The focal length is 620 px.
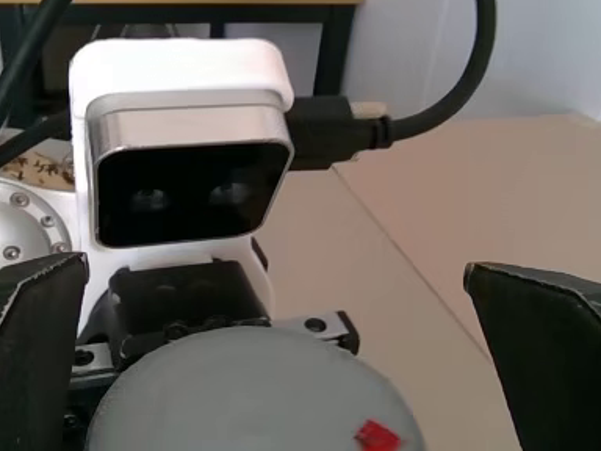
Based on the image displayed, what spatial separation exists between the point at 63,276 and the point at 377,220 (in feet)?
1.640

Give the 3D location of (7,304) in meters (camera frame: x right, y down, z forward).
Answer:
(-0.035, 0.009, 0.070)

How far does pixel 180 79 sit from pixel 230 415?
6.8cm

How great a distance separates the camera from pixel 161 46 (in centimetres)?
12.7

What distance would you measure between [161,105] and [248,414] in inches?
2.49

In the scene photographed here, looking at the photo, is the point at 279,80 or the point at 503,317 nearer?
the point at 503,317

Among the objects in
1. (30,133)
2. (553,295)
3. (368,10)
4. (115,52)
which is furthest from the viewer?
(368,10)

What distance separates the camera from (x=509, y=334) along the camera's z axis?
0.095 meters

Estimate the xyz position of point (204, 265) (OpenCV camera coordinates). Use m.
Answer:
(-0.026, 0.011, 0.164)

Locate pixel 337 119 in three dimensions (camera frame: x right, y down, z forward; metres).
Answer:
(0.009, -0.026, 0.154)

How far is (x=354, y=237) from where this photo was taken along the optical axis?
0.547 metres

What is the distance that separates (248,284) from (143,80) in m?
0.063

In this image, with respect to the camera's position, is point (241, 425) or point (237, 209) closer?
point (241, 425)

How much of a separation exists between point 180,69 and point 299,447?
77 mm

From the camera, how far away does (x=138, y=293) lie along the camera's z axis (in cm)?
15.3

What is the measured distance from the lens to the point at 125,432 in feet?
0.298

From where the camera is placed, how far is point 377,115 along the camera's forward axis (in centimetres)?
16.2

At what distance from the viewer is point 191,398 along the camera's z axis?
0.096 metres

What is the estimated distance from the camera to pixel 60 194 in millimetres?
209

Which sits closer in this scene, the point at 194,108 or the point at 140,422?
the point at 140,422

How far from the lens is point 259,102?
13.2 cm

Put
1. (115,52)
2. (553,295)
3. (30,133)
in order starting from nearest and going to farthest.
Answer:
1. (553,295)
2. (115,52)
3. (30,133)

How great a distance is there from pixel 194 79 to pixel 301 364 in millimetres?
62
